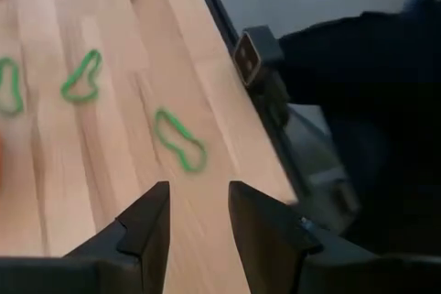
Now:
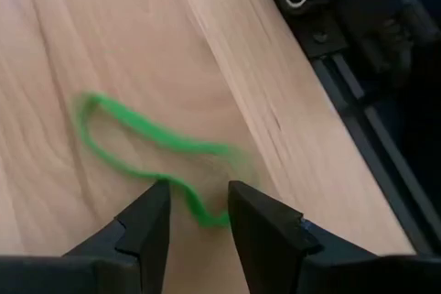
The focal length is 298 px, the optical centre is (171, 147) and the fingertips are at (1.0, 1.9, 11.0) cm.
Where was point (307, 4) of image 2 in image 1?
[250, 84]
